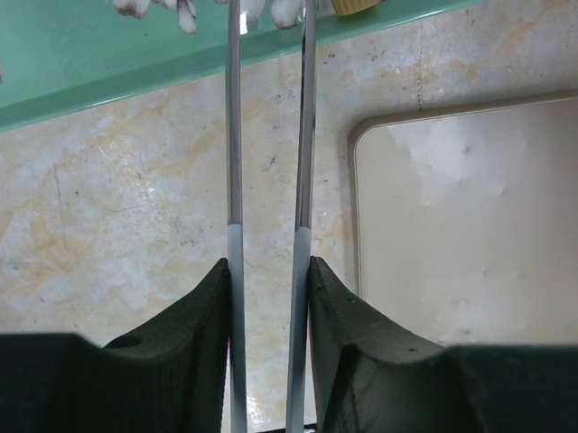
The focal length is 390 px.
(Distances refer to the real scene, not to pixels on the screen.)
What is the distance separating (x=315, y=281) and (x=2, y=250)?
24.0 centimetres

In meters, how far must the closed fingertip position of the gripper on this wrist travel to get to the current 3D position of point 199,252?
0.12

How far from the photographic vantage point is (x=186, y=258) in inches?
10.03

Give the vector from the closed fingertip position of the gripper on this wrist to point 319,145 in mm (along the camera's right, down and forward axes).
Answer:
(24, -60, 74)

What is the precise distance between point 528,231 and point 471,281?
4.7 cm

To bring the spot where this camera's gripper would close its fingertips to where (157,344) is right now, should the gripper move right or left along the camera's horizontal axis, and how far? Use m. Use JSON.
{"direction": "left", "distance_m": 0.017}

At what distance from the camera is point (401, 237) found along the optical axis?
0.819 feet

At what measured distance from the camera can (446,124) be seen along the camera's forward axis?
0.22 meters

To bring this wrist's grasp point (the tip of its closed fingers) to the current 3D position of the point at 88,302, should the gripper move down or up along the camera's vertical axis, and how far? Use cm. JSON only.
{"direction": "down", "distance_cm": 4.2}

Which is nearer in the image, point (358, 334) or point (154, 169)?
point (358, 334)

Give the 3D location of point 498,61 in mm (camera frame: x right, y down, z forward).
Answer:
(108, -80, 205)

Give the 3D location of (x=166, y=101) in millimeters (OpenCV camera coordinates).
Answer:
(-67, -63, 211)

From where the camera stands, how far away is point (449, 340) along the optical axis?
0.29m

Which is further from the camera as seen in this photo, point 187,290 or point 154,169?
point 187,290

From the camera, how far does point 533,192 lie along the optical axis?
9.33 inches

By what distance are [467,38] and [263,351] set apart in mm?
239

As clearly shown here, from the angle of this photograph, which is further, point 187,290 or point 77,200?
point 187,290

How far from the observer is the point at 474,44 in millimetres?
202

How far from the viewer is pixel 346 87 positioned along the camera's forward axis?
20.9 centimetres

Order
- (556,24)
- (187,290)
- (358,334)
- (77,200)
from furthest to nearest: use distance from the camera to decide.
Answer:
(187,290) > (77,200) > (556,24) > (358,334)

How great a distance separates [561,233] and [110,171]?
0.918 feet

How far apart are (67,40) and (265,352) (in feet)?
0.78

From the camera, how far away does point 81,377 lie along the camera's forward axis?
3.2 cm

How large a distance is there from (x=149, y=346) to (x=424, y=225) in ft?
0.69

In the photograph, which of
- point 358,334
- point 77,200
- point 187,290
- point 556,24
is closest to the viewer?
point 358,334

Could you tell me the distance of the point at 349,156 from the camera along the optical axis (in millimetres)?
226

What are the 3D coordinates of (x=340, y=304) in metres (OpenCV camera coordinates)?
(0.013, 0.022, 0.098)
